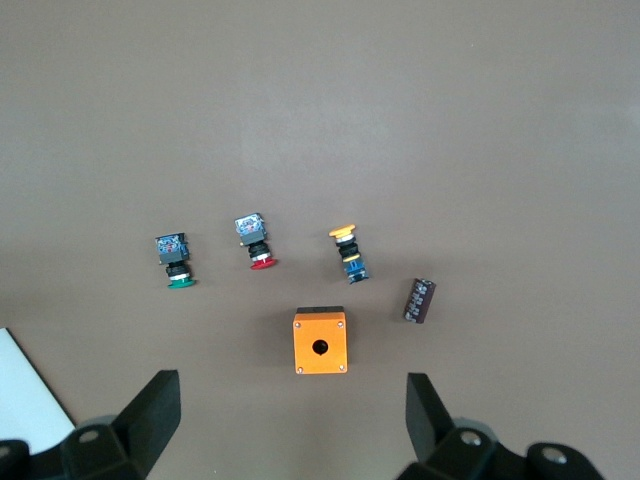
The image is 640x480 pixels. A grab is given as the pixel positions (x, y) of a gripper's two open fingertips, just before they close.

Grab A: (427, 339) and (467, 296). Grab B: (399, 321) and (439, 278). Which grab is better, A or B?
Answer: B

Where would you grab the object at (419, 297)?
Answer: [[403, 294], [433, 303]]

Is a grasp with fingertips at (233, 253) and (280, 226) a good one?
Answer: Yes

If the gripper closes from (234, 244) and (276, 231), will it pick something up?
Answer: Yes

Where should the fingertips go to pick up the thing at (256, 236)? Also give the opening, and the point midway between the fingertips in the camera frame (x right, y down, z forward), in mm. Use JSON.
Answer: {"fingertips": [[237, 246], [274, 234]], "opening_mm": 59, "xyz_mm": [-98, -1, 571]}

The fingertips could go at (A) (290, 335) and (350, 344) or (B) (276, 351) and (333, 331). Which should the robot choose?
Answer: A

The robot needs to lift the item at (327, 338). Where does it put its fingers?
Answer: [[290, 339], [351, 336]]

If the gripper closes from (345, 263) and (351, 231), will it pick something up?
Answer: No

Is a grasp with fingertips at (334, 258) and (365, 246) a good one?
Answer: Yes

